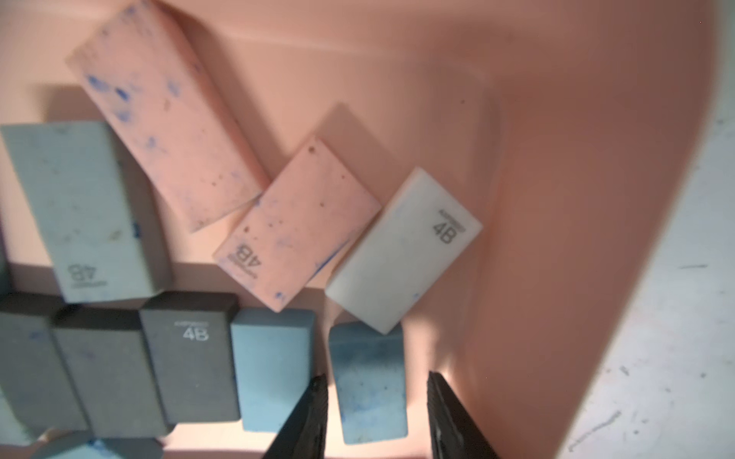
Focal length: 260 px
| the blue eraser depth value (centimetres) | 9.1 |
